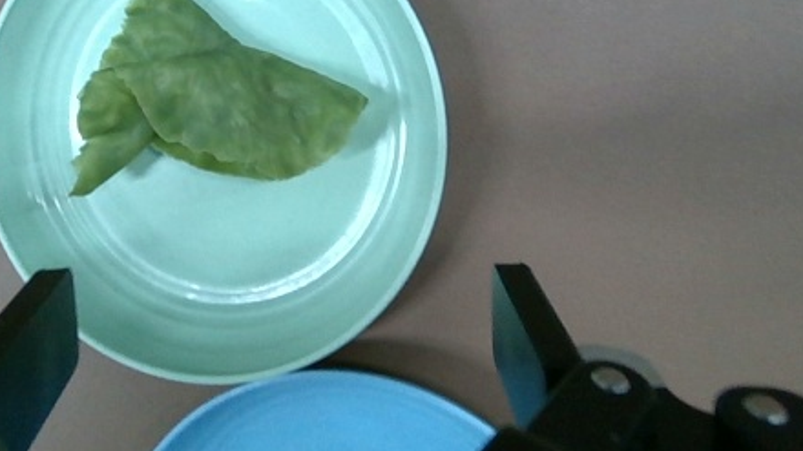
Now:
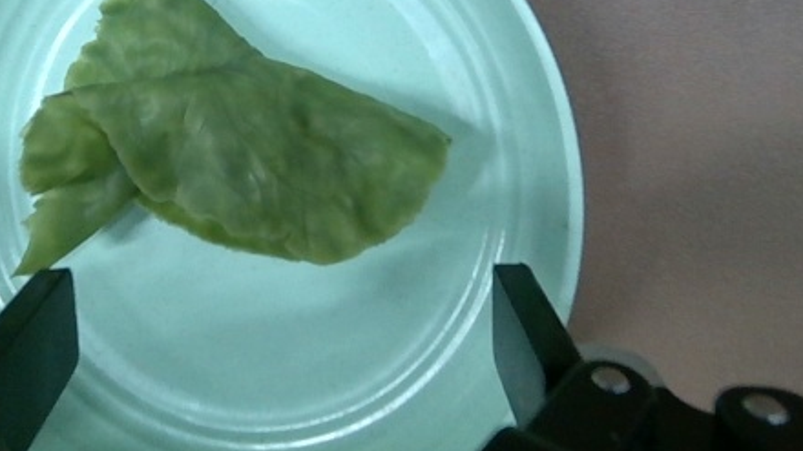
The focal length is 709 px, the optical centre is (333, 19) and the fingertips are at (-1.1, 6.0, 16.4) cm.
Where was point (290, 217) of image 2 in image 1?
[258, 149]
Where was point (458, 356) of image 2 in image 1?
[370, 243]
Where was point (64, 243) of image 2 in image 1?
[103, 175]
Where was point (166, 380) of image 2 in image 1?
[173, 271]
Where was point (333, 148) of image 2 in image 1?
[287, 104]
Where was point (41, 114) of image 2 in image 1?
[89, 83]
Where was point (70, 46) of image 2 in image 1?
[102, 38]
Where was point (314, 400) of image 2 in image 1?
[275, 276]
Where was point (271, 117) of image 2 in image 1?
[245, 84]
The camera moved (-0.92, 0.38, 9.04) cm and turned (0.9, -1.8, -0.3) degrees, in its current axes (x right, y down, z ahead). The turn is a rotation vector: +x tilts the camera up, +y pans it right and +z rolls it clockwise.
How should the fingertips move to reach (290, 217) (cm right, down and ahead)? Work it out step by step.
In image 1: (258, 149)
Lens distortion: small
With the camera's turn undone = (258, 149) rotated by (-0.9, 1.8, 0.3) degrees = (280, 160)
Parallax in y = 160 − 217 = -57 px
Pixels from centre = 160 − 19 = 141 px
Depth = (focal length × move down − pixels from centre × move ahead) / parallax = (709 × 0.38 − 141 × 9.04) / (-57) = (269.42 − 1274.64) / (-57) = -1005.22 / (-57) = 17.6 cm
Right of the camera = (x − centre x) × depth / focal length = (290 − 333) × 17.6 / 709 = -1.1 cm
Down from the camera = (y − centre y) × depth / focal length = (217 − 19) × 17.6 / 709 = 4.9 cm
From the fingertips = (right, down, depth) − fingertips = (-1.1, 4.9, 17.6) − (-1.1, 6.0, 16.4) = (0.0, -1.1, 1.2) cm
Would closing now pinch that exact spot? maybe
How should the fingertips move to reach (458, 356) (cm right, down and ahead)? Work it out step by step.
In image 1: (370, 243)
Lens distortion: small
With the camera's turn undone = (370, 243) rotated by (-0.9, 1.8, 0.3) degrees = (391, 256)
Parallax in y = 256 − 356 = -100 px
Pixels from centre = 256 − 19 = 237 px
Depth = (focal length × move down − pixels from centre × move ahead) / parallax = (709 × 0.38 − 237 × 9.04) / (-100) = (269.42 − 2142.48) / (-100) = -1873.06 / (-100) = 18.7 cm
Right of the camera ≈ 3.4 cm
Down from the camera ≈ 9.0 cm
From the fingertips = (right, down, depth) − fingertips = (3.4, 9.0, 18.7) − (-1.1, 6.0, 16.4) = (4.5, 3.0, 2.3) cm
Would closing now pinch that exact spot? no
